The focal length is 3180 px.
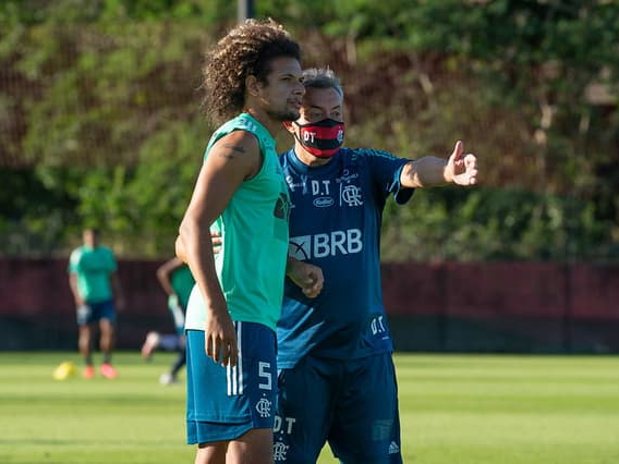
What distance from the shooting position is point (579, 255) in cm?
6499

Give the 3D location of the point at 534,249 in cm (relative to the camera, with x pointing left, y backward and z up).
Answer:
(-460, -6500, -37)

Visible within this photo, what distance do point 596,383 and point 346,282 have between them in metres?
28.6

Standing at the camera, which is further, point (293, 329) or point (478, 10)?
point (478, 10)

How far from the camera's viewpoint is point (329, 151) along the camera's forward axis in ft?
48.5

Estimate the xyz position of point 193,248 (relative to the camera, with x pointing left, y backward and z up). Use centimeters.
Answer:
(43, -1168, -6)

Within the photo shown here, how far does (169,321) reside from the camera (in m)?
62.4

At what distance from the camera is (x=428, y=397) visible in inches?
1443

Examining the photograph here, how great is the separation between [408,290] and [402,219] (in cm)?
700

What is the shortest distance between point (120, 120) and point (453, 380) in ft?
117

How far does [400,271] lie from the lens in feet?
210

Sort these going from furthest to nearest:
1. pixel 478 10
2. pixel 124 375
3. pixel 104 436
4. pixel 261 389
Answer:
pixel 478 10, pixel 124 375, pixel 104 436, pixel 261 389

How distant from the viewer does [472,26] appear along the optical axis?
73.6m

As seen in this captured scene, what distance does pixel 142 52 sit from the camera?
7925 centimetres

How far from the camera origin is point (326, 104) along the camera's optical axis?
1477cm

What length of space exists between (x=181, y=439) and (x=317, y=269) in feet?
42.1

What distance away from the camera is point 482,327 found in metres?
63.5

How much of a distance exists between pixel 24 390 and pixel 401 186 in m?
24.1

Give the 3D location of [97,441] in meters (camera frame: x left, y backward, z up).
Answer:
(1.70, -25.56, -1.69)

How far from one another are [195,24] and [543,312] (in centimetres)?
1899

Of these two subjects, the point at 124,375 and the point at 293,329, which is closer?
the point at 293,329

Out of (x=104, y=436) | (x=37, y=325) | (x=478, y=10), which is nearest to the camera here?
(x=104, y=436)

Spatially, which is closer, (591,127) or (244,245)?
(244,245)
